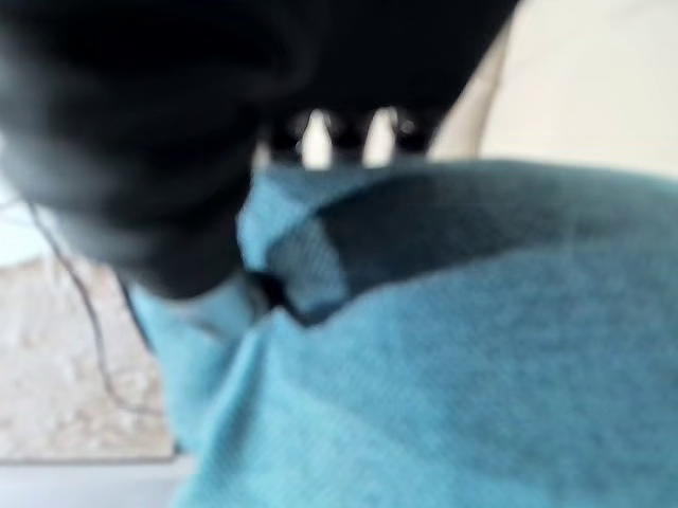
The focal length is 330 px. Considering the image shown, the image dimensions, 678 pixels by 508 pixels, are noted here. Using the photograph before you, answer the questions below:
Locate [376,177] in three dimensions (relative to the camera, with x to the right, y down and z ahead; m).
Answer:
(0.015, -0.027, 0.097)

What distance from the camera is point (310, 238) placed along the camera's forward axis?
0.10 m

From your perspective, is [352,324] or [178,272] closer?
[178,272]

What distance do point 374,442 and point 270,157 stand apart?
0.314ft

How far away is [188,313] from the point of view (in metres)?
0.08

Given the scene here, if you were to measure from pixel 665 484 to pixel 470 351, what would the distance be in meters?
0.06

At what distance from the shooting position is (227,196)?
64 mm

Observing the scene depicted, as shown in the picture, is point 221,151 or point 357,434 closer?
point 221,151

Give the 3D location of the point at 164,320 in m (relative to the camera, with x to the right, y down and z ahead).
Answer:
(-0.053, 0.017, 0.112)

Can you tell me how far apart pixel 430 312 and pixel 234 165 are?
6.6cm

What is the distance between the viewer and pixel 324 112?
0.254 feet

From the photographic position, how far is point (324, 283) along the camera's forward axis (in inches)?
3.89

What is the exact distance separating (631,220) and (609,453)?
6.5 cm

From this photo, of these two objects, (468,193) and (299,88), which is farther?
(468,193)

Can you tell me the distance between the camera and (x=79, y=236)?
5.9 cm

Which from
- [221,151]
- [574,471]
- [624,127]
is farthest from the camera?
[624,127]

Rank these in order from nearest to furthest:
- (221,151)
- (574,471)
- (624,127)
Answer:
(221,151) < (574,471) < (624,127)

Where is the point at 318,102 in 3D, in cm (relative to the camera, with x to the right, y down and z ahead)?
(-0.1, -3.6, 7.1)

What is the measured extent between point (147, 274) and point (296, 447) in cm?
6.4

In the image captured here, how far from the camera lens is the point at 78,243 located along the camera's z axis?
0.201 ft

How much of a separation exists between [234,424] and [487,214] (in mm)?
97

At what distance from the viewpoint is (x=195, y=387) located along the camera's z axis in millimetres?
110

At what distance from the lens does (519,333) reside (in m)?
0.09
